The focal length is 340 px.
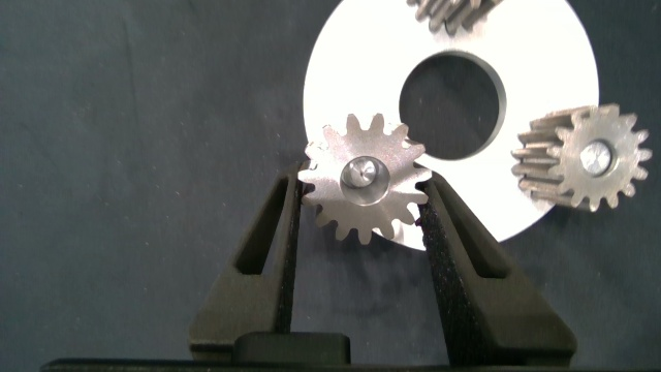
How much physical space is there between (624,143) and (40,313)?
276mm

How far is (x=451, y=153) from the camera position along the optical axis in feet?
0.53

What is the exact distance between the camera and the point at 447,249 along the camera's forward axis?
87 mm

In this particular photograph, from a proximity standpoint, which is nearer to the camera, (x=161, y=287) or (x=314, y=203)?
(x=314, y=203)

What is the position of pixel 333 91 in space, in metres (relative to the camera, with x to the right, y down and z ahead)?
(0.001, -0.043, 0.153)

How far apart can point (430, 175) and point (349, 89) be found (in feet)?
0.22

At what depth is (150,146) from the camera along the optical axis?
15.9cm

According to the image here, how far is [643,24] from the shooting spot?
6.26 inches

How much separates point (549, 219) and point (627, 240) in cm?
4.3

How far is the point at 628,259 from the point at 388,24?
17.1 cm

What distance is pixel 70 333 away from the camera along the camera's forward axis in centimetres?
16.8

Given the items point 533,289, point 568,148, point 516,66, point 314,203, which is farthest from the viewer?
point 516,66

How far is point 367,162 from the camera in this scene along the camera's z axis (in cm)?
11.0

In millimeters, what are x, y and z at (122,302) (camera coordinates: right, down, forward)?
(-104, 59, 167)

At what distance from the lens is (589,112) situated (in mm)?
130

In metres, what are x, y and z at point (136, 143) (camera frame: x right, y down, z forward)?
(-0.092, -0.020, 0.159)

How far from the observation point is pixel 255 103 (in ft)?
0.52

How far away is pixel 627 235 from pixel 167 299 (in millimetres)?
236

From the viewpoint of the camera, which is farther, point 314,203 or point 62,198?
point 62,198

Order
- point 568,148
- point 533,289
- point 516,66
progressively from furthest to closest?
point 516,66 → point 568,148 → point 533,289

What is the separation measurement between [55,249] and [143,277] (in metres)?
0.04

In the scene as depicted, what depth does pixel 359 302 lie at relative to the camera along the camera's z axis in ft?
0.56

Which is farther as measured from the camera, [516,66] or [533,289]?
[516,66]
